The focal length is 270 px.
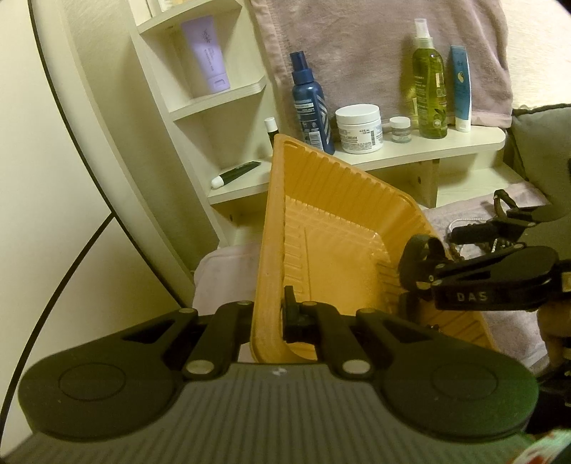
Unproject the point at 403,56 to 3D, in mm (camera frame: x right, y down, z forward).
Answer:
(179, -252, 294)

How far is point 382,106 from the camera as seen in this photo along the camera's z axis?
0.345 metres

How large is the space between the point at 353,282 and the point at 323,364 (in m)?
0.204

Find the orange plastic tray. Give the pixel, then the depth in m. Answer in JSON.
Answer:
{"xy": [321, 200], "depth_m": 0.319}

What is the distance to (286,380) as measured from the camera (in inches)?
2.18

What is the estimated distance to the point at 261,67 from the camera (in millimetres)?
328

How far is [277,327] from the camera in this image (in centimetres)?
10.1

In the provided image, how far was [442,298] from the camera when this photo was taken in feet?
0.522

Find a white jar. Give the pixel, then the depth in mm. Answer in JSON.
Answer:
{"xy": [359, 129], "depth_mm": 317}

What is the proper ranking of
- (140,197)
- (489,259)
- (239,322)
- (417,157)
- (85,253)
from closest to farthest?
(239,322), (489,259), (417,157), (85,253), (140,197)

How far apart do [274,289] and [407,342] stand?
63 millimetres

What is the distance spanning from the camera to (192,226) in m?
0.510

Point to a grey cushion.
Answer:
[542, 143]

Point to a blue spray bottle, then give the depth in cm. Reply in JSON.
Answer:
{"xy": [311, 107], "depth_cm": 31.1}

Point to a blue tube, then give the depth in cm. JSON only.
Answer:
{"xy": [460, 89], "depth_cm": 29.5}

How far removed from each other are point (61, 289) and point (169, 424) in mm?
406

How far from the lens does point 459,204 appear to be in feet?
1.139

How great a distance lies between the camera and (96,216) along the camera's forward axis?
38.4cm

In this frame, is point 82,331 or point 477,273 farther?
point 82,331

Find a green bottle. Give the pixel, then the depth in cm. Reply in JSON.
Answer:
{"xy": [428, 89], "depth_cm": 28.6}

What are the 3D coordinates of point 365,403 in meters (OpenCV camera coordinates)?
(0.018, 0.037, 0.045)

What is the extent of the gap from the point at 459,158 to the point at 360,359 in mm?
493

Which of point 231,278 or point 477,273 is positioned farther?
point 231,278
